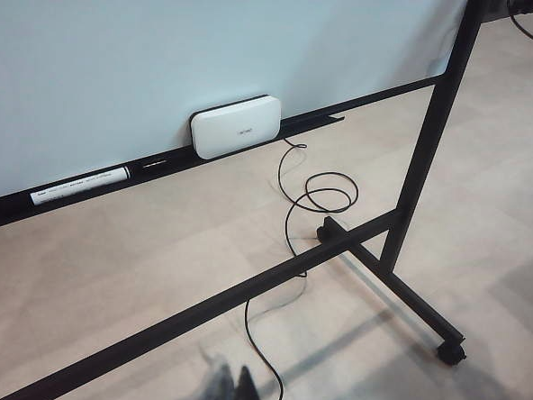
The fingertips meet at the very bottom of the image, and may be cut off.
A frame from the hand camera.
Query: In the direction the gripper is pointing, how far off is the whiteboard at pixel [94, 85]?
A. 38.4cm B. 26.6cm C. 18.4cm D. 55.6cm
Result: A. 38.4cm
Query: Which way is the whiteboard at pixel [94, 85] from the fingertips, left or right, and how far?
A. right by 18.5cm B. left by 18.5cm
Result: B. left by 18.5cm
